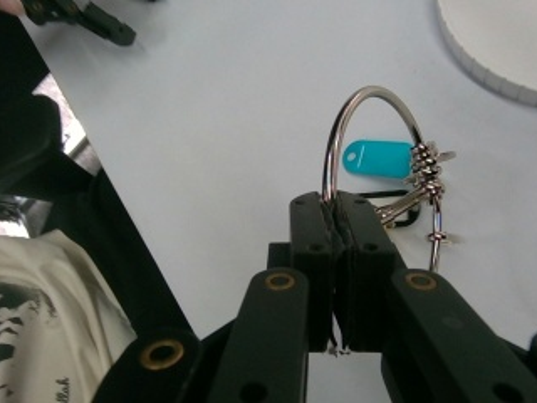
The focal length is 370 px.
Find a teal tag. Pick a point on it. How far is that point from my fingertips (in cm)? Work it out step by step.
Where the fingertips would meet: pixel (325, 222), depth: about 11.2 cm
Teal tag: pixel (376, 158), depth: about 21.4 cm
Forward = object depth - fingertip depth = 21.4 - 11.2 = 10.2 cm
Right of the fingertips: about 3.8 cm
Down from the fingertips: about -3.1 cm
Straight-line distance = sqrt(forward^2 + right^2 + down^2) = sqrt(10.2^2 + 3.8^2 + (-3.1)^2) = 11.3 cm
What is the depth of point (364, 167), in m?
0.218
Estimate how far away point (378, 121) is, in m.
0.231
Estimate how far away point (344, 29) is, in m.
0.253
